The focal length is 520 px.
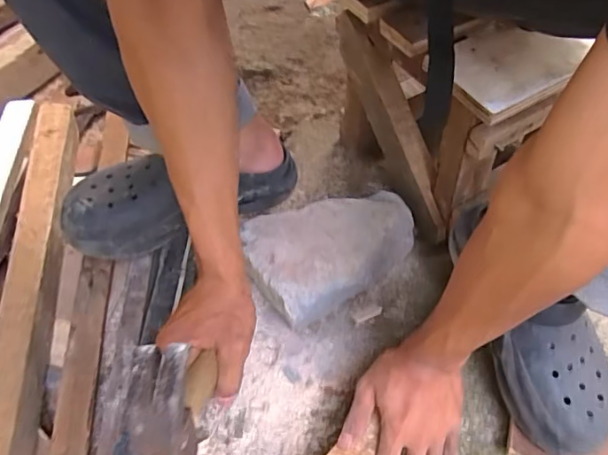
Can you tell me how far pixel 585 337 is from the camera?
1.596 feet

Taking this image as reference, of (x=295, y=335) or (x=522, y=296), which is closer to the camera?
(x=522, y=296)

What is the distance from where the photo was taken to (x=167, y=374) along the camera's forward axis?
1.151 feet

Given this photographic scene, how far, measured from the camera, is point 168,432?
335mm

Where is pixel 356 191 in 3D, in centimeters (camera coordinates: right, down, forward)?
(8.0, -5.2, 74.6)

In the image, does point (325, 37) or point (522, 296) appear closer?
point (522, 296)

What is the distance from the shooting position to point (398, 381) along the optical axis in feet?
1.552

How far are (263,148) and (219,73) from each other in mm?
222

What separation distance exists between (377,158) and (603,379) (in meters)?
0.432

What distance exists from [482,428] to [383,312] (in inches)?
6.78

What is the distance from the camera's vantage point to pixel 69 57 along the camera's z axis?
0.527 meters

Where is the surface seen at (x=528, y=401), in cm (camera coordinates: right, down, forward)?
(22.0, 17.0, 47.7)

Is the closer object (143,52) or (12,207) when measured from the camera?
(143,52)

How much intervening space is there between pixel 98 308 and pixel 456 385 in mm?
394

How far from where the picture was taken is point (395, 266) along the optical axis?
653 millimetres

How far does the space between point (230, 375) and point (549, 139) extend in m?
0.307

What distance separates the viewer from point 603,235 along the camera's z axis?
25.8cm

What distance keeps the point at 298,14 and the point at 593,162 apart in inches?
36.65

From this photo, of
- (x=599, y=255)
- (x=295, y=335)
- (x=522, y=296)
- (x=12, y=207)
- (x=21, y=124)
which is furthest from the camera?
(x=21, y=124)

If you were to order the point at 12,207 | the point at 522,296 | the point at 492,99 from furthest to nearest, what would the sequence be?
the point at 12,207
the point at 492,99
the point at 522,296

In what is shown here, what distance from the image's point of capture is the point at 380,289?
2.094ft

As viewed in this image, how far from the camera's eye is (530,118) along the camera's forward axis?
0.535 meters

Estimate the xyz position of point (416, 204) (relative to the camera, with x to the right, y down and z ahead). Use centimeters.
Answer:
(14.8, -3.0, 65.9)
